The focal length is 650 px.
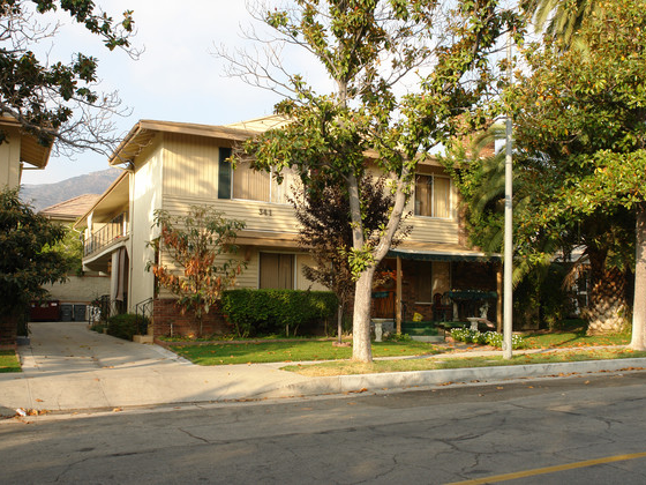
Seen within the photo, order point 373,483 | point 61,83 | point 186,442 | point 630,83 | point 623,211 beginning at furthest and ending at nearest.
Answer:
1. point 623,211
2. point 630,83
3. point 61,83
4. point 186,442
5. point 373,483

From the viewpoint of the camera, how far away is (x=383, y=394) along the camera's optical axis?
10.8 metres

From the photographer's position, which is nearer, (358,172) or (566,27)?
(358,172)

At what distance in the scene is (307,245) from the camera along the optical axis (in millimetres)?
17955

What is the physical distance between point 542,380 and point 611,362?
2.80 meters

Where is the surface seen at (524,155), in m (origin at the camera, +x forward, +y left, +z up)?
(18.06, -5.59, 2.42)

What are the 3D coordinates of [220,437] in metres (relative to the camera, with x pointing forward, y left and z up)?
(7.29, 1.14, -2.17)

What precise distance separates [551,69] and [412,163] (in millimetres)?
5937

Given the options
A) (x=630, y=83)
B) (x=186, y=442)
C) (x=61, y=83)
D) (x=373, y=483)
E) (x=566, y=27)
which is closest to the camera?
(x=373, y=483)

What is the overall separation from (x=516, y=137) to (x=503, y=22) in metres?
5.30

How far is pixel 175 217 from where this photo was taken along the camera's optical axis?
60.5ft

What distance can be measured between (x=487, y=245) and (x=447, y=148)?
28.4 ft

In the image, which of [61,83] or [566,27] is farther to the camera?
[566,27]

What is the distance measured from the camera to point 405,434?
24.2ft

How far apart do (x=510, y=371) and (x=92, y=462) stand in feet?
30.0

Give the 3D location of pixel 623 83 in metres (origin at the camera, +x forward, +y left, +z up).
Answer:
(14.89, -6.88, 3.63)

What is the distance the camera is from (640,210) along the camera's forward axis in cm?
1632

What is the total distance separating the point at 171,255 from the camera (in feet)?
58.6

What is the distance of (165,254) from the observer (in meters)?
18.4

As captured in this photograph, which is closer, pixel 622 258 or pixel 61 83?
pixel 61 83

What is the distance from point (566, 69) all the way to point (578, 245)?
22.1 feet

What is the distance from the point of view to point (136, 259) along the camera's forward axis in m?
21.5

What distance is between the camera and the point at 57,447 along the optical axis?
6764mm
